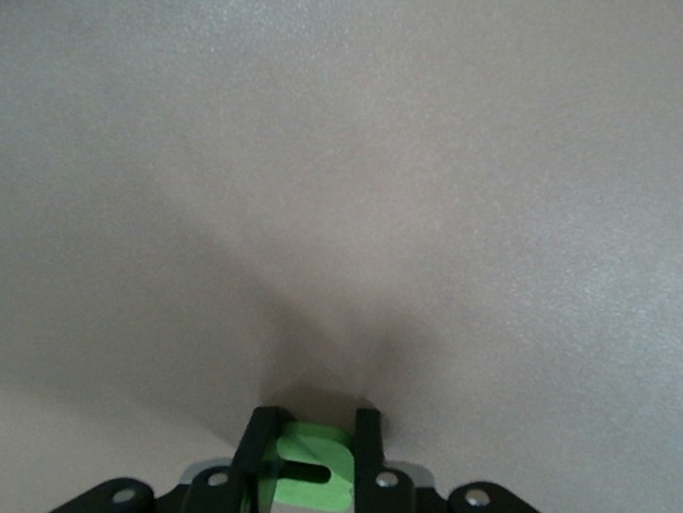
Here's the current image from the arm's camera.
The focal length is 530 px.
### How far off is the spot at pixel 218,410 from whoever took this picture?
About 16.1 centimetres.

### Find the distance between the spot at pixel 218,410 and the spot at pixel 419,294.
Just about 7.1 centimetres.

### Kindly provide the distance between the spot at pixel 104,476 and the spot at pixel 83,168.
Just about 9.7 centimetres.

